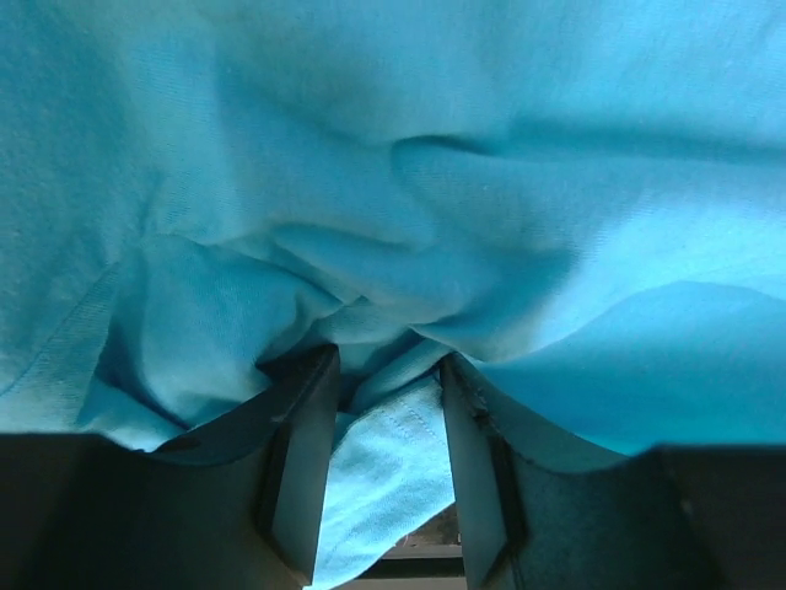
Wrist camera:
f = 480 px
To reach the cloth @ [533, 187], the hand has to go right.
